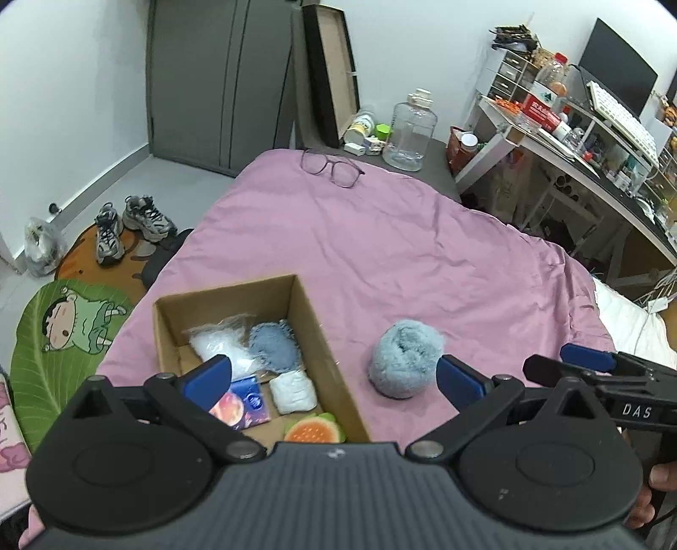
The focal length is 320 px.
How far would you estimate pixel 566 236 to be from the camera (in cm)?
105.8

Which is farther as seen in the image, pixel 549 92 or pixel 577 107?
pixel 577 107

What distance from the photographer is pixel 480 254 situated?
0.584 meters

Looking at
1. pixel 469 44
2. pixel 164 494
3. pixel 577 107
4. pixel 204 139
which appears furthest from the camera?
pixel 204 139

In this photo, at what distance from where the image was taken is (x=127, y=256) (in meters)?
0.947

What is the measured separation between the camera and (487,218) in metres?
0.673

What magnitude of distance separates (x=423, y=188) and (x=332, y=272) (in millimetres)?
347

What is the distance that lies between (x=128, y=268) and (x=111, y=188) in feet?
1.901

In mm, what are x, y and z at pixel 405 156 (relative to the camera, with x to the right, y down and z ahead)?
(192, -346, 807)

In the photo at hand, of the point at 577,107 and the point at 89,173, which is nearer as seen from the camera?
the point at 577,107

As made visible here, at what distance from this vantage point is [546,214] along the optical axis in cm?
110.9

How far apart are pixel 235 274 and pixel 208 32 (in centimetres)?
117.6

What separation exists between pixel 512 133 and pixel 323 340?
0.625 metres

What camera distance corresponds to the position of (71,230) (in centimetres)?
94.8

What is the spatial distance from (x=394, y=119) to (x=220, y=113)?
84.4 centimetres

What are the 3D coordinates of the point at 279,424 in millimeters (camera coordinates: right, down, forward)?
(-61, 153, 312)

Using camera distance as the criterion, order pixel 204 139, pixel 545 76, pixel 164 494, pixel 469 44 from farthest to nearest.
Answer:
pixel 204 139
pixel 469 44
pixel 545 76
pixel 164 494

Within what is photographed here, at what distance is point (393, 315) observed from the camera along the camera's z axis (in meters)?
0.448

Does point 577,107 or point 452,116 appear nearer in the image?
point 577,107

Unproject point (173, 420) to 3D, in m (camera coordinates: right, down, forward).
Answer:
(-0.040, 0.034, 0.065)

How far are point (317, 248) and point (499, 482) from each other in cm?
46.9

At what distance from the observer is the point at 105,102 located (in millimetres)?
910

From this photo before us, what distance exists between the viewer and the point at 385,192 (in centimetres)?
64.1
